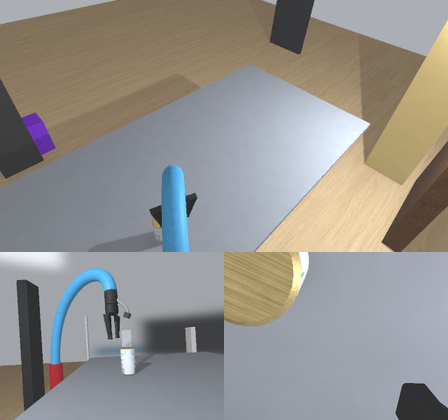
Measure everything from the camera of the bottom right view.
Which way should you move, and how far in each direction, so you point directly at the can?
Answer: 1.3 in to the left and 2.0 in up
Moving forward 0.7 in along where it's aimed, does the hand stay short of the can? Return a boolean.
Answer: True
